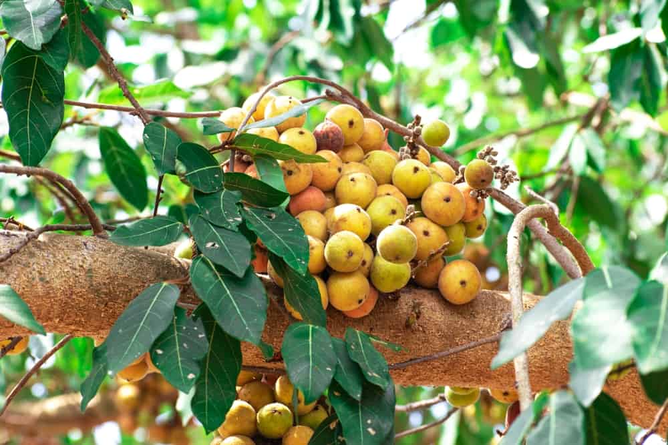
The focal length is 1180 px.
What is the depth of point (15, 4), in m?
0.91
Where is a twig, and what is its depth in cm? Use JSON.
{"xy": [445, 352], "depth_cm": 93.0}
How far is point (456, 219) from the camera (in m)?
0.99
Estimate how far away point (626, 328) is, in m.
0.70
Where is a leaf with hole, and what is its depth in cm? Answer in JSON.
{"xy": [232, 299], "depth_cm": 84.0}
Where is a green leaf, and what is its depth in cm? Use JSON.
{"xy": [216, 373], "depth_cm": 85.4}
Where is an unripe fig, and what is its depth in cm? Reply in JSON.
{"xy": [459, 281], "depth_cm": 97.5}
